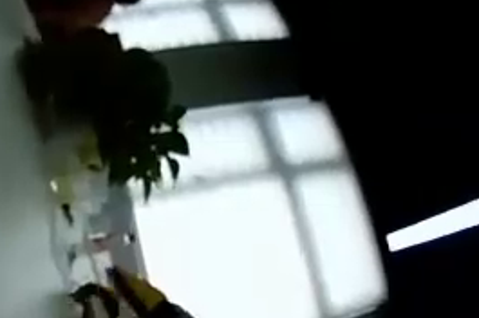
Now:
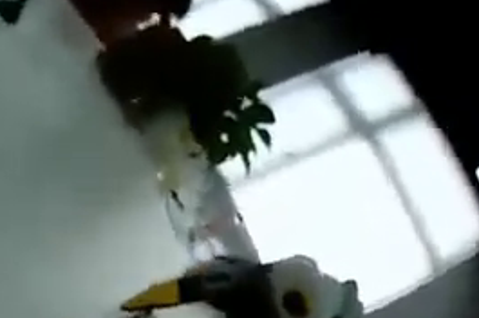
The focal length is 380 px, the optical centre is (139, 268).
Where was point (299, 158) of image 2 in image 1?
[209, 185]
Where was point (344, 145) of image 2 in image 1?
[259, 181]
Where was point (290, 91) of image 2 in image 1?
[217, 117]
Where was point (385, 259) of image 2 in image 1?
[275, 296]
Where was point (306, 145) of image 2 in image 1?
[220, 173]
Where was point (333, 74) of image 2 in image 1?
[266, 111]
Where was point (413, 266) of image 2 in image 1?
[300, 313]
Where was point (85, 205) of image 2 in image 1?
out of view
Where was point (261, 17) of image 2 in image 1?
[213, 37]
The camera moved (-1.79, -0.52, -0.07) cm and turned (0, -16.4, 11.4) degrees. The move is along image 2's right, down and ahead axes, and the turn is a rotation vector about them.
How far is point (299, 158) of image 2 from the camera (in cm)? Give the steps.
In image 1: (209, 185)
Lens distortion: too large to triangulate
Estimated depth ≈ 243.5 cm
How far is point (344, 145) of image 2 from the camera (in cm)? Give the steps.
In image 1: (259, 181)
Lens distortion: too large to triangulate
Estimated depth ≈ 233.1 cm
